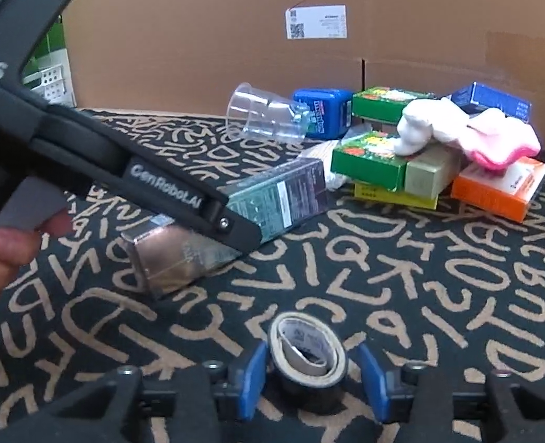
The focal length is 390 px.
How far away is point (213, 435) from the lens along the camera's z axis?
0.201ft

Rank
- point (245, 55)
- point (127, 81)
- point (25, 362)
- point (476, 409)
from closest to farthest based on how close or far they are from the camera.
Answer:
point (476, 409) → point (25, 362) → point (245, 55) → point (127, 81)

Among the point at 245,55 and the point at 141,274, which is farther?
the point at 245,55

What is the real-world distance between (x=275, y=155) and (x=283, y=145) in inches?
1.17

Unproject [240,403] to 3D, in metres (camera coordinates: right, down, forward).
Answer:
(-0.009, 0.045, 0.089)

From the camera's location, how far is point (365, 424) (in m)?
0.14

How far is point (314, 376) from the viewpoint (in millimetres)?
130

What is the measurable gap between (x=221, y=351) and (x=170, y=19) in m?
0.53

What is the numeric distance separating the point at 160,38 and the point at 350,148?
424mm

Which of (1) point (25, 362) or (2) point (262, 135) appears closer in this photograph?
(1) point (25, 362)

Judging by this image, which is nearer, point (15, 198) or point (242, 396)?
point (242, 396)

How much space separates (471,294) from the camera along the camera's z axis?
0.20m

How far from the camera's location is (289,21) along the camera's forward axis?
1.432 feet

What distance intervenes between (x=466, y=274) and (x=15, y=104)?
241 millimetres

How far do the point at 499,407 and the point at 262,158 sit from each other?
1.131ft

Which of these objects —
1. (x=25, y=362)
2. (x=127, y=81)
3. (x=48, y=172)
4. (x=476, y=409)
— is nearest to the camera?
(x=476, y=409)

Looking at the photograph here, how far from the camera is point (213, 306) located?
7.98 inches

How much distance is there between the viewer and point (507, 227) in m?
0.25

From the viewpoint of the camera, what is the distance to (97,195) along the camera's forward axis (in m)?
0.34

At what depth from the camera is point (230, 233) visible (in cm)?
18.7

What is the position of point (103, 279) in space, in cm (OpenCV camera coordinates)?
(-10.8, 3.5, 22.7)

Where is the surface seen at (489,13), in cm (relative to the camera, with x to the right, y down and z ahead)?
(21.5, -22.1, 31.3)

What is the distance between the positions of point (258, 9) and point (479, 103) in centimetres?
31.1
